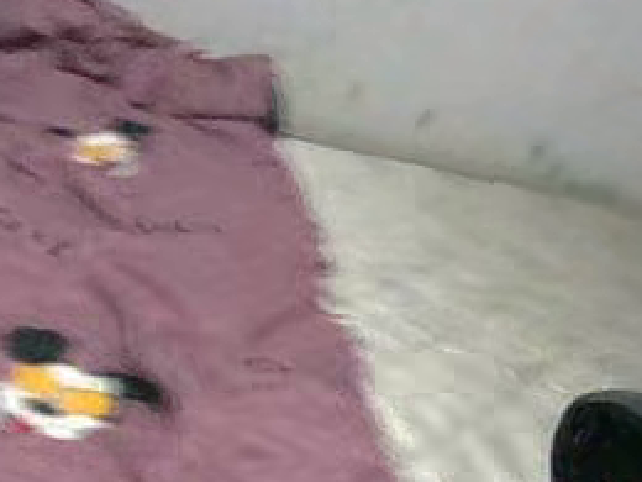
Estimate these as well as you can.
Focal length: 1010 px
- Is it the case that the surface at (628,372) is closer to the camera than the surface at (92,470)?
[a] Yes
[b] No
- b
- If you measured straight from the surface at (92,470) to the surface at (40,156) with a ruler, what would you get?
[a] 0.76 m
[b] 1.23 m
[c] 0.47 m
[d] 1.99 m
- c
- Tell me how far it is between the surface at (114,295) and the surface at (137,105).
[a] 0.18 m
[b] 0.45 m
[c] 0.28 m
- b
